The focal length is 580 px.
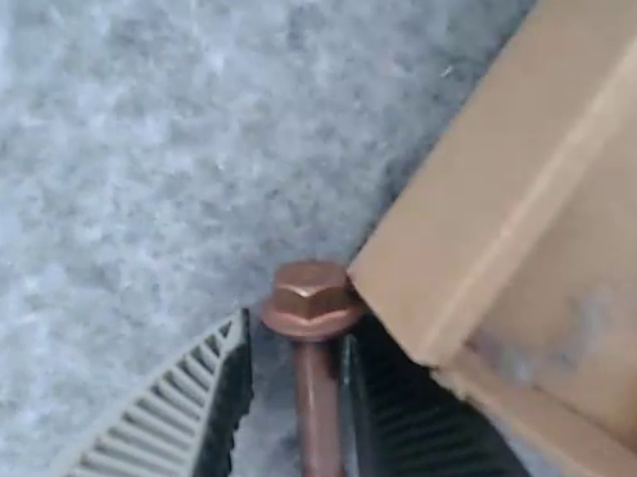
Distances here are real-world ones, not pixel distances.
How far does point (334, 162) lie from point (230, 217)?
0.023 meters

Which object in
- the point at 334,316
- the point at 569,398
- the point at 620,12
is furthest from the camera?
the point at 569,398

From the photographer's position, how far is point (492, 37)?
113 mm

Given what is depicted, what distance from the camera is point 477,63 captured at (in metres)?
0.114

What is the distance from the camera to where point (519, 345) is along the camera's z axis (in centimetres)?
12.8

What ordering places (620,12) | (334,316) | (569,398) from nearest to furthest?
(620,12) < (334,316) < (569,398)

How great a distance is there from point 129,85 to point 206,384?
0.184 feet

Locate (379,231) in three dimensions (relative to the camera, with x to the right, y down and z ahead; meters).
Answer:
(0.011, -0.001, 0.106)

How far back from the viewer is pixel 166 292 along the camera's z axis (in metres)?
0.116

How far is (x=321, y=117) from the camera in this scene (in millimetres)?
113

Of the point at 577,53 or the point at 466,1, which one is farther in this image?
the point at 466,1

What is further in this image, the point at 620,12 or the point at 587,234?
the point at 587,234

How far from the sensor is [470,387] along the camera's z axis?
0.275ft

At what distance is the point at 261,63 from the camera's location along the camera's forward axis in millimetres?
110

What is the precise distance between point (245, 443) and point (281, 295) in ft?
0.132

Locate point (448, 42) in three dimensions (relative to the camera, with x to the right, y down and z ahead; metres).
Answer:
(0.025, -0.037, 0.113)

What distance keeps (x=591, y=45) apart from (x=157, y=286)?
3.36 inches

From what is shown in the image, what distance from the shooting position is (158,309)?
0.116m

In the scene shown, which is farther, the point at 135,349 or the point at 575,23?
the point at 135,349

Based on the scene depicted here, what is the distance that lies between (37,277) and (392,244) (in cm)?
6.9

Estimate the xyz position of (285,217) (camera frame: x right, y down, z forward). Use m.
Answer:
(-0.007, -0.004, 0.116)

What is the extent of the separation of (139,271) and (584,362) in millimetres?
100

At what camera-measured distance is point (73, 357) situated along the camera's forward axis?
116 millimetres
